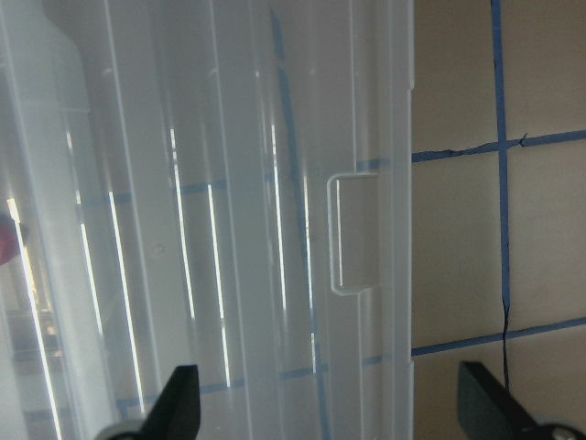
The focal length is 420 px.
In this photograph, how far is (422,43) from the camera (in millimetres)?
452

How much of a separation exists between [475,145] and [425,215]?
0.097 m

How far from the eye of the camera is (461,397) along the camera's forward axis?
144 millimetres

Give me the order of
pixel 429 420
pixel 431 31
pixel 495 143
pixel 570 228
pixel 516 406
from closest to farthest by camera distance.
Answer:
pixel 516 406 < pixel 431 31 < pixel 495 143 < pixel 570 228 < pixel 429 420

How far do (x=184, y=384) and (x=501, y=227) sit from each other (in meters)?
0.467

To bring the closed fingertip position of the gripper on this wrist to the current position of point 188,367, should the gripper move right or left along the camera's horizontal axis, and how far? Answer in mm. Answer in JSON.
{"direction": "left", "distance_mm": 48}

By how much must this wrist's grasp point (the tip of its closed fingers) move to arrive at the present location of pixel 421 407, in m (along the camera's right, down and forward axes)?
(0.147, 0.185, 0.384)

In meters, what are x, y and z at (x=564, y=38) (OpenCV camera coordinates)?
(0.296, -0.198, 0.468)

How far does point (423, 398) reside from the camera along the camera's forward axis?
541 millimetres

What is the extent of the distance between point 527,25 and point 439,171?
184 mm

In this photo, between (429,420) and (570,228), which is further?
(429,420)

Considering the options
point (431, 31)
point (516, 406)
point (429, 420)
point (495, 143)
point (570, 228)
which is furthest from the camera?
point (429, 420)

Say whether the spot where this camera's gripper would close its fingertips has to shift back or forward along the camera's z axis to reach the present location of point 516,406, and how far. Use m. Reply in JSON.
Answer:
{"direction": "back", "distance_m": 0.045}

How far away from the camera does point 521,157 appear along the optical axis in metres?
0.490

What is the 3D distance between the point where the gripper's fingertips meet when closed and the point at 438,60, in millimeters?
402

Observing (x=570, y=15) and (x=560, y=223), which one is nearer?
(x=570, y=15)

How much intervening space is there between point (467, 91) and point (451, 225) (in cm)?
15.3

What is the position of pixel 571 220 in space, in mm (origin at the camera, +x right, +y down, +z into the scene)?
(333, 4, 513)

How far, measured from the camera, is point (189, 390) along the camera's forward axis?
13.3 centimetres

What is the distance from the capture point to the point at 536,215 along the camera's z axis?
50.7cm

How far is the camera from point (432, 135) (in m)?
0.474

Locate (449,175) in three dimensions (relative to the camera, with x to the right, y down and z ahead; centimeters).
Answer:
(17.3, -4.8, 48.5)

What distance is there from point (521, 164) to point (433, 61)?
159mm

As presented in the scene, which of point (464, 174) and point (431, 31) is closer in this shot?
point (431, 31)

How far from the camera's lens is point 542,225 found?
0.510 meters

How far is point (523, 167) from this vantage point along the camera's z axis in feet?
1.618

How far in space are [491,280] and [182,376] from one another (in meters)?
0.469
